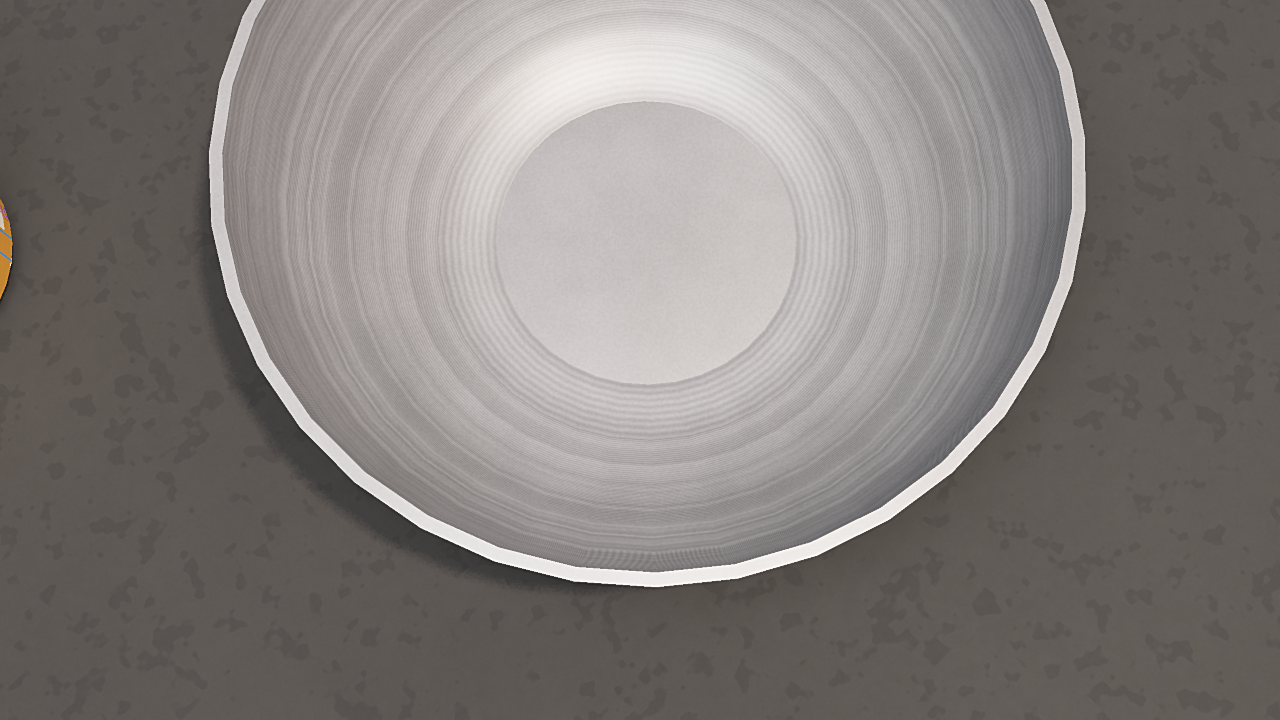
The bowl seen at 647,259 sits 39.2 cm from the camera.
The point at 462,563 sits 37.6 cm from the camera.
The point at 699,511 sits 35.3 cm from the camera.
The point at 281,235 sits 35.3 cm from the camera.
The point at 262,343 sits 32.0 cm from the camera.
